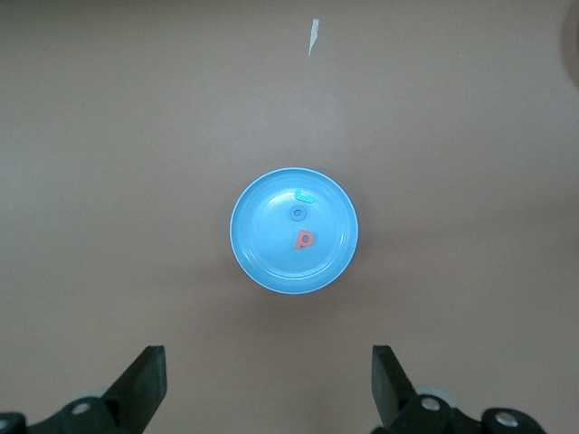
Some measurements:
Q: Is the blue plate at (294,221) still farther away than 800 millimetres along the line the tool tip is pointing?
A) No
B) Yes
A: A) No
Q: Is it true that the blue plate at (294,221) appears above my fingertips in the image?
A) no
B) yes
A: B) yes
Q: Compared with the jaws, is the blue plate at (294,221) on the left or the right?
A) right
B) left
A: A) right
